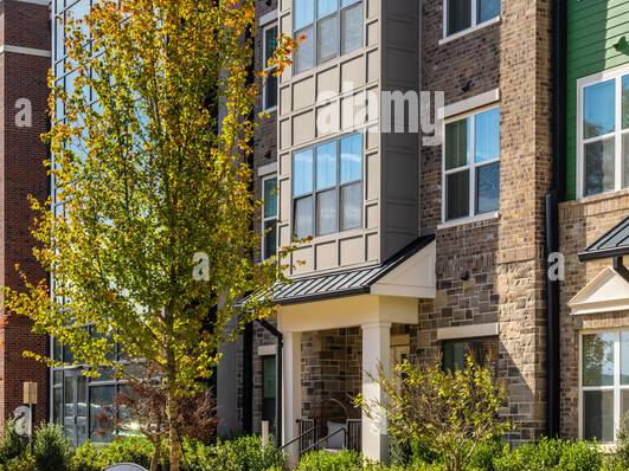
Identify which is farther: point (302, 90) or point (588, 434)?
point (302, 90)

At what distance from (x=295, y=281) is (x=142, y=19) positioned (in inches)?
449

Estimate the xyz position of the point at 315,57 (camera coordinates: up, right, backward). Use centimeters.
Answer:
(353, 2, -2777)

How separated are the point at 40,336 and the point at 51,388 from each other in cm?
169

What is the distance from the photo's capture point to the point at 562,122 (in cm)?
2290

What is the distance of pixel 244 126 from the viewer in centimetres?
1759

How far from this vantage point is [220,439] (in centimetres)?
3005

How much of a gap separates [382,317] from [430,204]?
226cm

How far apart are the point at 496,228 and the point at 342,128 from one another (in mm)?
4331

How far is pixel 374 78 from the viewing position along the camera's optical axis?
2574 cm

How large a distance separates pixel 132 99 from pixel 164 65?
1.96 ft

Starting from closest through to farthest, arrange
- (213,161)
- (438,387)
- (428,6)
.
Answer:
(213,161) < (438,387) < (428,6)

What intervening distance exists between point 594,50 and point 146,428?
30.1ft

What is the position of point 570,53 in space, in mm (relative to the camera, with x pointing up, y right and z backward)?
(2993, 4214, -22900)

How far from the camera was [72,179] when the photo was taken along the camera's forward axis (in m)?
17.6

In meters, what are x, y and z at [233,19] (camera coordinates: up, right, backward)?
(2.72, -1.01, -17.66)

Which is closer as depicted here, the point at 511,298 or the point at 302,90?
the point at 511,298

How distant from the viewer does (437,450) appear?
21.4 metres

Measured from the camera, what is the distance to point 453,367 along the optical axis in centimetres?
2475

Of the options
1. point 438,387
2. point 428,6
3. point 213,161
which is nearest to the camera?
point 213,161

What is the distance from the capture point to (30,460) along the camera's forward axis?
3088cm

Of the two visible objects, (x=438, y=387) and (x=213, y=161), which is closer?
(x=213, y=161)

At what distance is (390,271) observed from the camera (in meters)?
24.9
